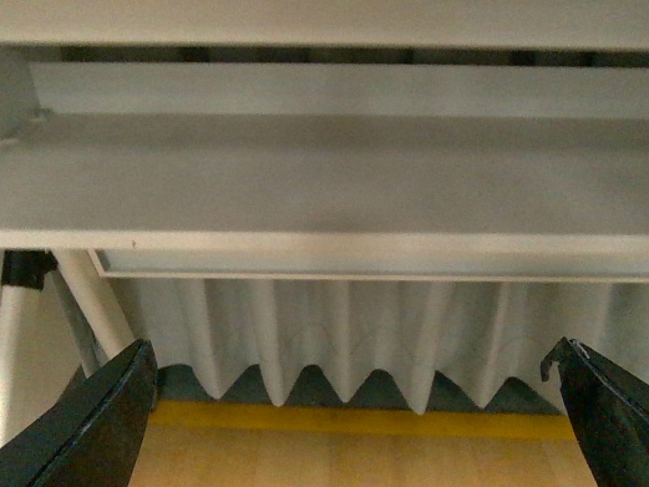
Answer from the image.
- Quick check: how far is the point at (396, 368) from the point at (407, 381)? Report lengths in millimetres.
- About 31 millimetres.
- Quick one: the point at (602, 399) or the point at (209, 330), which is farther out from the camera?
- The point at (209, 330).
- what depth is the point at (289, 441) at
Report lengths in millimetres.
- About 803 millimetres.
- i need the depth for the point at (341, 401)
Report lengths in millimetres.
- About 851 millimetres.
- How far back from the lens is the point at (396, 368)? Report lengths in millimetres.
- About 853 millimetres.
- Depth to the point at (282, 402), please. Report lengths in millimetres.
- About 787 millimetres.
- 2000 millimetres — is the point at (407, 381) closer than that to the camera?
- Yes.
